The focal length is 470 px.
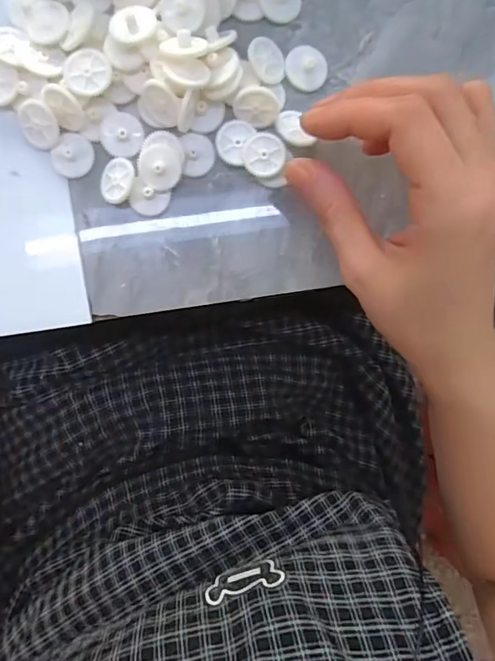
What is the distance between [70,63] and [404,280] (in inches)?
7.28

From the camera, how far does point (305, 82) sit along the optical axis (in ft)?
0.791

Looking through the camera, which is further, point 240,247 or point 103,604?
point 103,604

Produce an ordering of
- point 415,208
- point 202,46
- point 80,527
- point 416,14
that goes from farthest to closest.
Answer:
point 80,527
point 416,14
point 202,46
point 415,208

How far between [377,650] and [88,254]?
0.745 ft

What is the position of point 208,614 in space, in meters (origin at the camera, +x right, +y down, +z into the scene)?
(-0.018, 0.133, 0.223)

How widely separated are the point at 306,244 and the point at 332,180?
0.162 feet

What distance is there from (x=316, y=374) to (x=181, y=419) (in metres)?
0.120

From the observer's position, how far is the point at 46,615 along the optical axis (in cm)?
29.5

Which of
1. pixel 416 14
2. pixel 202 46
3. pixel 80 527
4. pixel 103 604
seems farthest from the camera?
pixel 80 527

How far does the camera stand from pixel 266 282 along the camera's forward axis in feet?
0.825

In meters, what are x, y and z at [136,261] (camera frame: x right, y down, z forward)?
(-0.059, -0.036, 0.248)

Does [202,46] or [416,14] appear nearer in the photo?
[202,46]

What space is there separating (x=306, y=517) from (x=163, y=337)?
0.531 feet

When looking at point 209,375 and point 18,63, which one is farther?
point 209,375

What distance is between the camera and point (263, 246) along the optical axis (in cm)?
25.1

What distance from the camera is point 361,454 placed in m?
0.398

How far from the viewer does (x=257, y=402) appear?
1.188ft

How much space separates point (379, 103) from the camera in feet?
0.585

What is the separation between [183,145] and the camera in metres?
0.236

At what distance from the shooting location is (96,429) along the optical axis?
13.73 inches

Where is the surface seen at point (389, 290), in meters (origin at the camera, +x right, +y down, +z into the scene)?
(0.063, -0.018, 0.210)

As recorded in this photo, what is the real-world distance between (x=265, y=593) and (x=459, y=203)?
18.9cm
